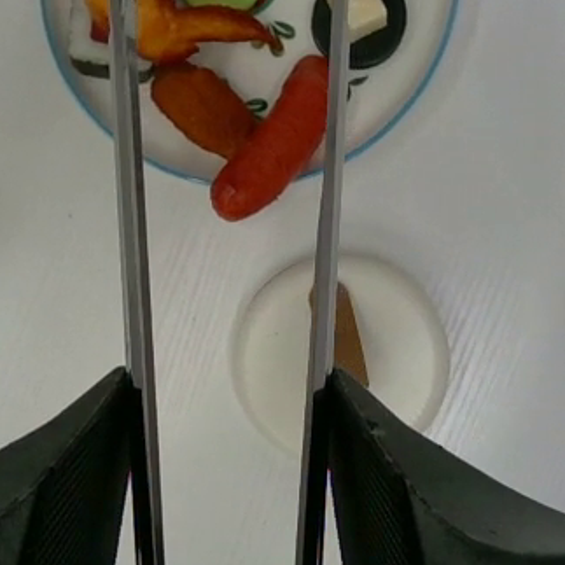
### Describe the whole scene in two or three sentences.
A gripper with two long metal fingers on black mounts reaches over a white surface. Near the top is a blue-rimmed plate holding several food-like items, including a red sausage shape that hangs over the edge. Below it is a plain whitish round dish with a brown piece on it, partly hidden by the right finger.

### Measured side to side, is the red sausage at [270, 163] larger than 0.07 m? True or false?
false

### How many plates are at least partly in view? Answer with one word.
Two

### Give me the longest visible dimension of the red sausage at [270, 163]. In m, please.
0.083 m

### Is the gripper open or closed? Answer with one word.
Open

